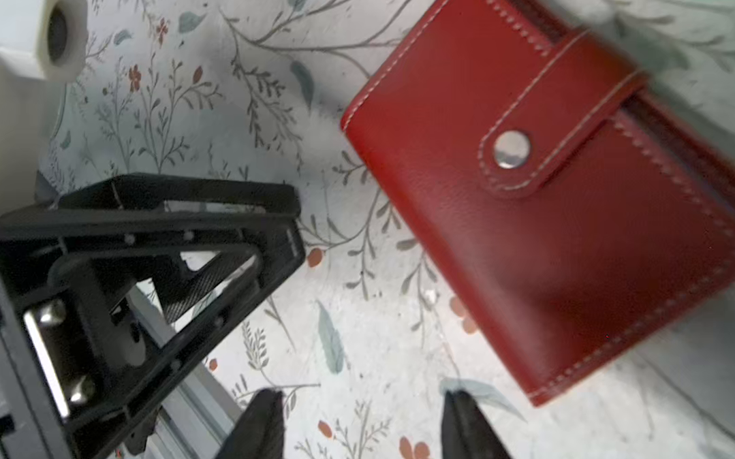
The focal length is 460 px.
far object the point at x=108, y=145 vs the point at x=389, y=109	the point at x=108, y=145
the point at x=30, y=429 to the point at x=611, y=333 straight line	0.149 meters
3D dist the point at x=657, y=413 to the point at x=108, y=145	0.362 meters
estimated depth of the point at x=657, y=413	0.134 meters
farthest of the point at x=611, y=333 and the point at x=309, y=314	the point at x=309, y=314
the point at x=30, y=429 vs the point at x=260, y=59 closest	the point at x=30, y=429
